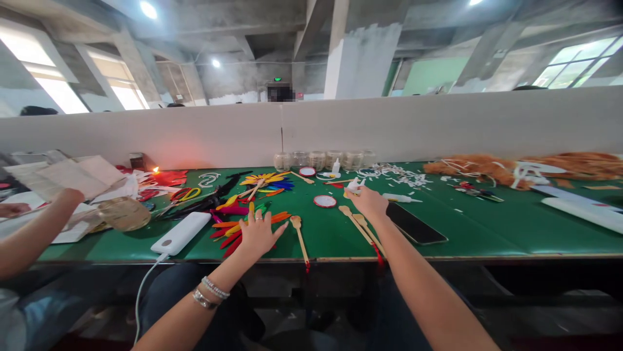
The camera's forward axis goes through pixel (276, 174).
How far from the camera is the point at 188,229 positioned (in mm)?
411

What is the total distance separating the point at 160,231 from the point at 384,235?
57.6cm

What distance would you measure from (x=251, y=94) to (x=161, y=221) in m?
7.840

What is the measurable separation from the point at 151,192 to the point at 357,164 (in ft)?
3.120

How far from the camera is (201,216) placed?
46.3 cm

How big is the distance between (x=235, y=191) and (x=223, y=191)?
0.051 metres

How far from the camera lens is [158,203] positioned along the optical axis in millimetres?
574

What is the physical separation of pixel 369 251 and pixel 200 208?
1.642ft

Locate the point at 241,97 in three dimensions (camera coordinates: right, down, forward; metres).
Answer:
(-1.463, -4.309, 6.425)

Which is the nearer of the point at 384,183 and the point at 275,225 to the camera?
the point at 275,225

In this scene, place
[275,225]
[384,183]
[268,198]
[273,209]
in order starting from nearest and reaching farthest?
[275,225], [273,209], [268,198], [384,183]

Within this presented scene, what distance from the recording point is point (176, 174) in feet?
2.750

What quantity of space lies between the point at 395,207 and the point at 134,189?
1.022 meters

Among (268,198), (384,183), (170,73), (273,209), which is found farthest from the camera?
(170,73)

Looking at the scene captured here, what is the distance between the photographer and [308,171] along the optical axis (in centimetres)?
70.2

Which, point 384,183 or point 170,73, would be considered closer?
point 384,183

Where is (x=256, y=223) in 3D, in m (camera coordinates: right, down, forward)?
(-0.049, 0.153, 0.367)

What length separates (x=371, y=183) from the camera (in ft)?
2.094

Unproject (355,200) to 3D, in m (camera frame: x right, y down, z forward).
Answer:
(0.207, 0.086, 0.400)

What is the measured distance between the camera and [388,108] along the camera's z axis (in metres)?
1.119

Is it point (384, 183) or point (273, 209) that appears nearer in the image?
point (273, 209)

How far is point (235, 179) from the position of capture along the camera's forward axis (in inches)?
28.67

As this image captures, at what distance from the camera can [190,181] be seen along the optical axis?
0.747 metres
